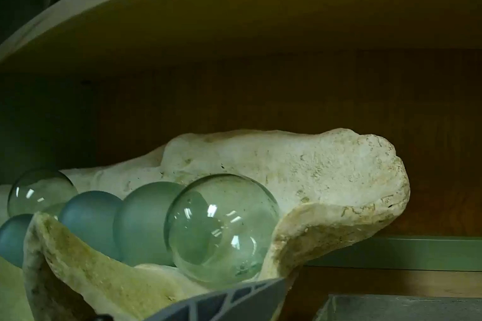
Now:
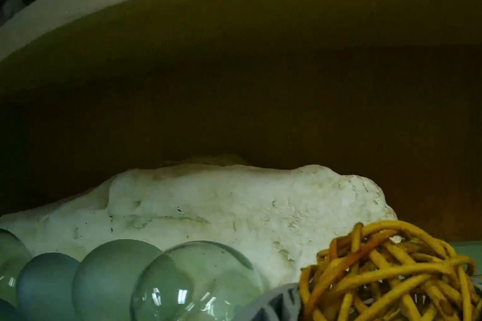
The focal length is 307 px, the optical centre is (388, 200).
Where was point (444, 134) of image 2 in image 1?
[467, 130]
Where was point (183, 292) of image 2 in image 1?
[212, 208]
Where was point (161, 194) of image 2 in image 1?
[209, 153]
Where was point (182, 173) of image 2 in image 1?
[230, 136]
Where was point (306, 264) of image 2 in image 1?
[322, 208]
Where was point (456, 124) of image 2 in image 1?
[478, 121]
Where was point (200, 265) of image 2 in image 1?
[232, 188]
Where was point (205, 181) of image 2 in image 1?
[248, 141]
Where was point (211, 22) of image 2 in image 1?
[267, 4]
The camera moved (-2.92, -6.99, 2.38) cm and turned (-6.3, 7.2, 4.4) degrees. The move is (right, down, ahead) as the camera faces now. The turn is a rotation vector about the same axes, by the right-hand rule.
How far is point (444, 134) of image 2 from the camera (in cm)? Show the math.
Same point in image 1: (467, 130)
Lens distortion: small
Corrected for the turn = (467, 130) rotated by (6.3, -7.2, -4.4) degrees = (422, 91)
Disparity in y = 91 - 134 = -43 px
Pixels from centre = 91 - 200 = -109 px
Depth = (focal length · move down - pixels from centre · move ahead) / disparity = (307 · (-6.99) - (-109) · 2.38) / (-43) = (-2145.93 - (-259.42)) / (-43) = -1886.51 / (-43) = 43.9 cm
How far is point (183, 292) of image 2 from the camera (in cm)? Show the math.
Same point in image 1: (212, 208)
Lens distortion: too large to triangulate
Depth by eye ≈ 19.0 cm
